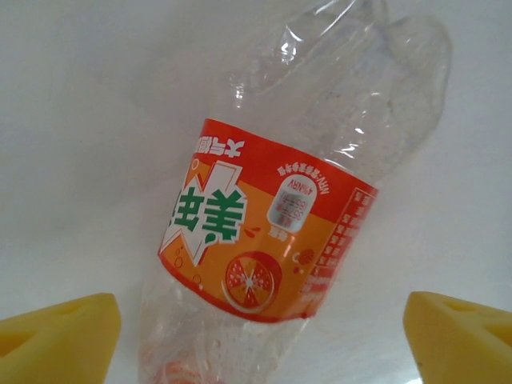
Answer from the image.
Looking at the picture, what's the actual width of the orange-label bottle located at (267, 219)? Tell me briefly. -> Close to 4.8 centimeters.
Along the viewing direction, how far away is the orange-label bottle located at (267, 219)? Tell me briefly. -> 7.3 centimeters.
